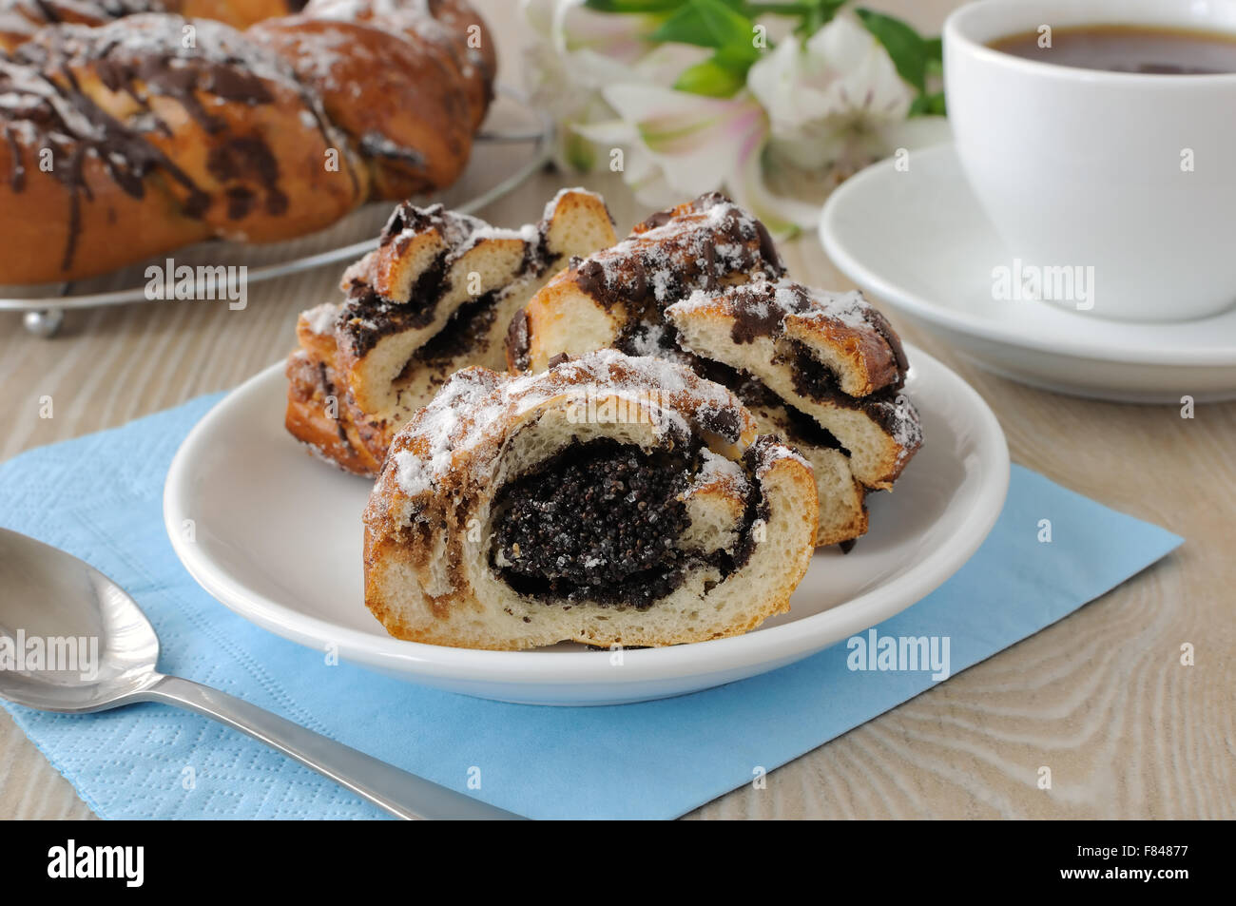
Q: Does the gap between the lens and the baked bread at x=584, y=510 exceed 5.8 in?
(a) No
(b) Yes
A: b
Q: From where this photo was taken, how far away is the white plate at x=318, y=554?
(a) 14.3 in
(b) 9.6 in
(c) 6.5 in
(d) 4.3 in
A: a
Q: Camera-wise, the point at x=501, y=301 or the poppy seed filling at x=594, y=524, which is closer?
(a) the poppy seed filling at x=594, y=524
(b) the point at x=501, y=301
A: a
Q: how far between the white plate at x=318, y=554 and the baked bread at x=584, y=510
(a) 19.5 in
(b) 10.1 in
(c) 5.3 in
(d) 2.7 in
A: d
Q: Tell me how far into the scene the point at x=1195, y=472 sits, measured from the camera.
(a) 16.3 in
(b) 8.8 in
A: a
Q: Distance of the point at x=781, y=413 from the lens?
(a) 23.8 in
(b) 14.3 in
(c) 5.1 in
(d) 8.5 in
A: b
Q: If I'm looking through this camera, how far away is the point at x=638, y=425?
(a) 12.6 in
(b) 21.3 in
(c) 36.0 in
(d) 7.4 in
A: a
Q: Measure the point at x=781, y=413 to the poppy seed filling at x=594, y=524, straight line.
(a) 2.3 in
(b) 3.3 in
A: a
